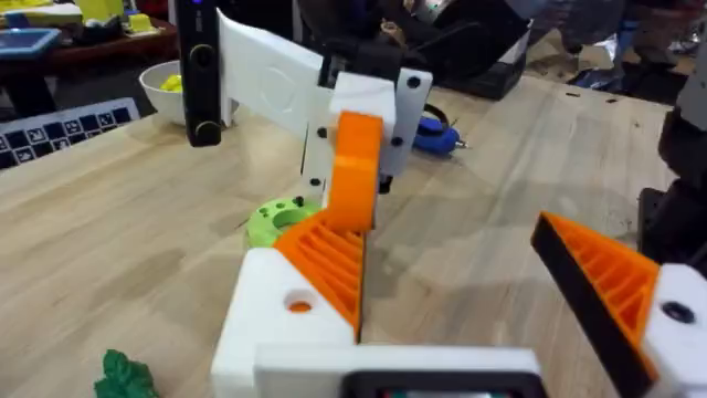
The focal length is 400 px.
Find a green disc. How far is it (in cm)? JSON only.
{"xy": [276, 219], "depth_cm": 42.8}
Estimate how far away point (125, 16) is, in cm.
144.3
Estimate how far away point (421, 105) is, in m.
0.238
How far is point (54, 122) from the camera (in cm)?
132.6
